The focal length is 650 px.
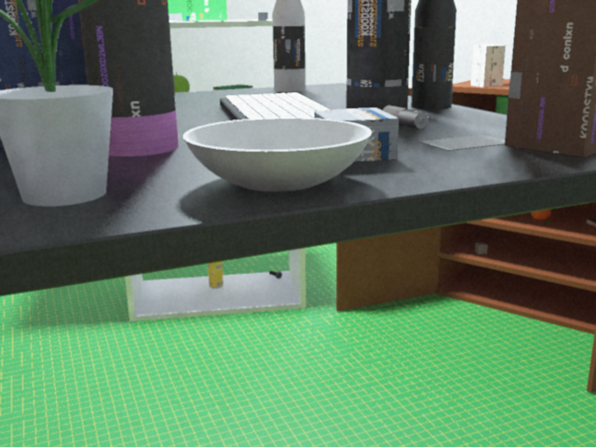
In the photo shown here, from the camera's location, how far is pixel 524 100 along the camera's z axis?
25.69 inches

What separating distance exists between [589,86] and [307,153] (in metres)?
0.30

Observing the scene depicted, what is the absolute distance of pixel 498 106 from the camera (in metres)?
2.11

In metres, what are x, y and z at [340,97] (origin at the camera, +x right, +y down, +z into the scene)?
(0.072, -0.214, 1.096)

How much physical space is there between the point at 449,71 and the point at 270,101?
0.26 m

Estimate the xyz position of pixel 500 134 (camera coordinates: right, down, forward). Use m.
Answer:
(0.233, -0.102, 0.744)

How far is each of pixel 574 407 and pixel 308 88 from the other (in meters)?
1.08

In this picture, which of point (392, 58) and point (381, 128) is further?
point (392, 58)

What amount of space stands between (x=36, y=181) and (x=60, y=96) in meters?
0.07

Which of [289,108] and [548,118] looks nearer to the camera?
[548,118]

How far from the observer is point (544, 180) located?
551 millimetres

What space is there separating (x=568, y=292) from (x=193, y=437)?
1.43 metres

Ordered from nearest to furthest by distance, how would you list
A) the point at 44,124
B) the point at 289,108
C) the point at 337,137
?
the point at 44,124, the point at 337,137, the point at 289,108

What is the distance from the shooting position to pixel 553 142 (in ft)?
2.10

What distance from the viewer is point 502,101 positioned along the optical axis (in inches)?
82.56

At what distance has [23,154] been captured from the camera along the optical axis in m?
0.47

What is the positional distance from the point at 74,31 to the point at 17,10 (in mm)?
58

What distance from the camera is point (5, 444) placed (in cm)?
154.4

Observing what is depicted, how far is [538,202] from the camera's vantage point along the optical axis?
1.822ft

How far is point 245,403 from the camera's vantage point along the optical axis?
1.69m

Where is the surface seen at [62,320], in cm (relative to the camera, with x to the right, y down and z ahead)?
(-78.8, 32.6, 216.9)

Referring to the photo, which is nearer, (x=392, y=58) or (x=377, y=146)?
(x=377, y=146)

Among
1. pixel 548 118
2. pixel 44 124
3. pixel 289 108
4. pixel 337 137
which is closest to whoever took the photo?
pixel 44 124
